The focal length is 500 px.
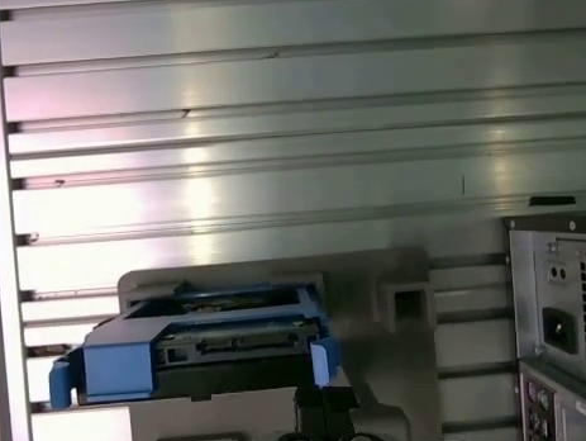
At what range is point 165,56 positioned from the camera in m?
0.357

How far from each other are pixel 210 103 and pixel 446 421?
0.935ft

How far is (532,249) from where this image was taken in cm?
34.9

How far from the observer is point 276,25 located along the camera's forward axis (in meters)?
0.358

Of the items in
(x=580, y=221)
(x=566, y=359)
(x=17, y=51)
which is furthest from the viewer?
(x=17, y=51)

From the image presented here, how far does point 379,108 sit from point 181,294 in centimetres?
18.9

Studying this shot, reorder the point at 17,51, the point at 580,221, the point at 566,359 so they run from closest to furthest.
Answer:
the point at 580,221
the point at 566,359
the point at 17,51

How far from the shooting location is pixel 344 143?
0.360m

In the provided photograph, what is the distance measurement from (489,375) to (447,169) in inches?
6.00

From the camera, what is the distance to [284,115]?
1.179ft

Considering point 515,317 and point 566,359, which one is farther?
point 515,317

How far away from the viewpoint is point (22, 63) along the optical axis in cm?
35.2

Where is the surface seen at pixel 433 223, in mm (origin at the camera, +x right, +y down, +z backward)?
(101, 2, -362)

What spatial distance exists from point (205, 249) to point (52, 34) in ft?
0.616

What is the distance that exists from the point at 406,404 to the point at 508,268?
0.122 meters

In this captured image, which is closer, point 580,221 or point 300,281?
point 580,221

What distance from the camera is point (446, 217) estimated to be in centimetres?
36.3

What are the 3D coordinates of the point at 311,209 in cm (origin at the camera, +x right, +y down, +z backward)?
(1.4, -0.8, -36.0)

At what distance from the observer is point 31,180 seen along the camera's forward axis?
35.7 cm

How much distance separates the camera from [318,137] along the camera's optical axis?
1.181 feet

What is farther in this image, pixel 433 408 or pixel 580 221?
pixel 433 408

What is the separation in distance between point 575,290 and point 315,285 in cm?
15.8

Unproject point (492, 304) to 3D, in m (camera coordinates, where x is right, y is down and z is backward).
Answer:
(0.145, 0.061, -0.365)
